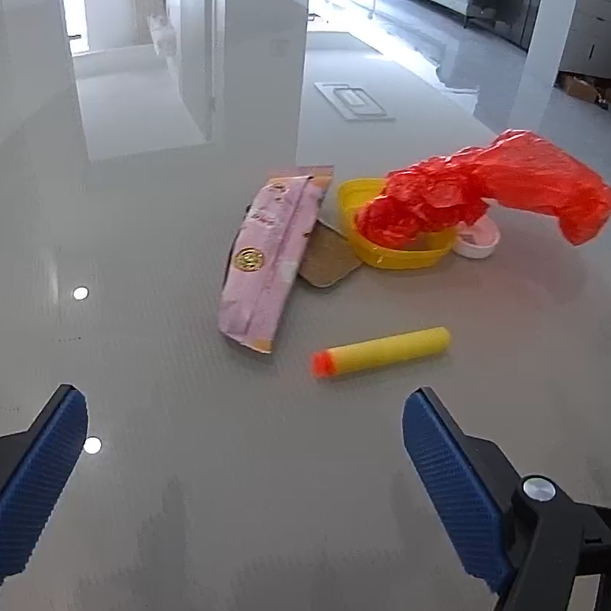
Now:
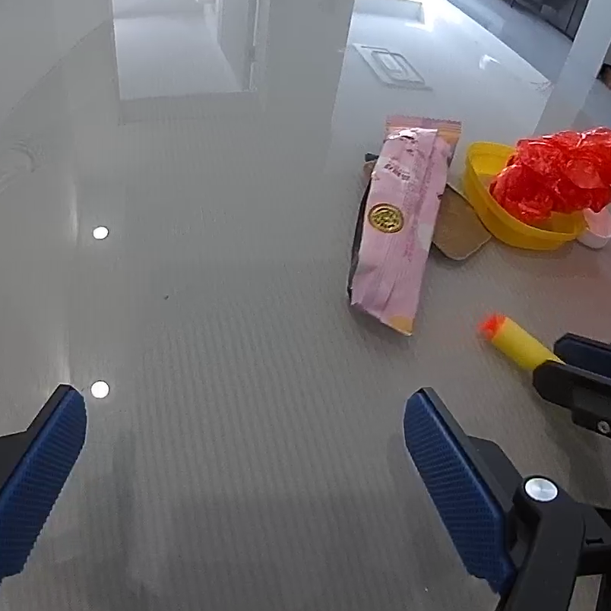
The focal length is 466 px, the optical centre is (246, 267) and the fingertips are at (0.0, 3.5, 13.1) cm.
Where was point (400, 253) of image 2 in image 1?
[260, 287]
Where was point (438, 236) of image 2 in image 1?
[305, 268]
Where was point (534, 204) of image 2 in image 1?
[398, 228]
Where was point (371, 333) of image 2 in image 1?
[243, 355]
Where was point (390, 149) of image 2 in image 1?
[260, 200]
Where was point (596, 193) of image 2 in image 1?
[461, 209]
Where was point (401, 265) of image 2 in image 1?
[260, 297]
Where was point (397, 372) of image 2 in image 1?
[272, 386]
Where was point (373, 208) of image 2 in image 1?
[239, 253]
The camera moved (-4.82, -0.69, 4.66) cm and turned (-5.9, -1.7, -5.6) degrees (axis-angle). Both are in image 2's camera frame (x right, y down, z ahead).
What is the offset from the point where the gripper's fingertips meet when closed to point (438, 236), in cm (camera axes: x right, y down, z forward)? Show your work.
Match in image 1: (305, 268)
Lens distortion: too large to triangulate
Estimated depth: about 20.5 cm
Right of the camera: about 9.0 cm
Down from the camera: about -1.4 cm
From the fingertips = (right, down, depth) - fingertips = (9.0, -1.4, 20.5) - (0.0, 3.5, 13.1) = (9.0, -4.9, 7.4) cm
Is that point where the fingertips would close? no
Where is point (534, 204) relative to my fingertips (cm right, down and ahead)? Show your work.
Match in image 1: (398, 228)
Lens distortion: too large to triangulate
Estimated depth: about 20.0 cm
Right of the camera: about 14.4 cm
Down from the camera: about -3.2 cm
From the fingertips = (right, down, depth) - fingertips = (14.4, -3.2, 20.0) - (0.0, 3.5, 13.1) = (14.4, -6.7, 6.9) cm
Is that point where the fingertips would close? no
